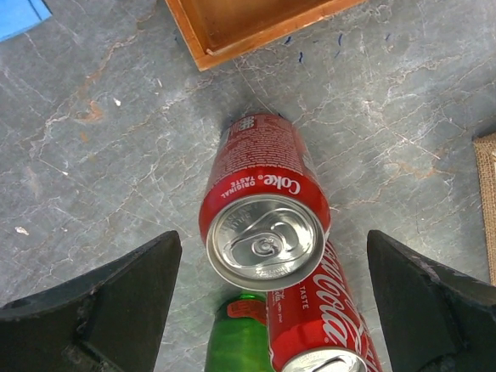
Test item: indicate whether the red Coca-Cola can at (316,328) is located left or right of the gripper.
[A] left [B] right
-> B
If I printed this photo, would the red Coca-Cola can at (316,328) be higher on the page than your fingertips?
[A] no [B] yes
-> A
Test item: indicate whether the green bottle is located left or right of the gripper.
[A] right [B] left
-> B
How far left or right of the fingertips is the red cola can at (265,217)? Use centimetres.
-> 0.3 cm to the left
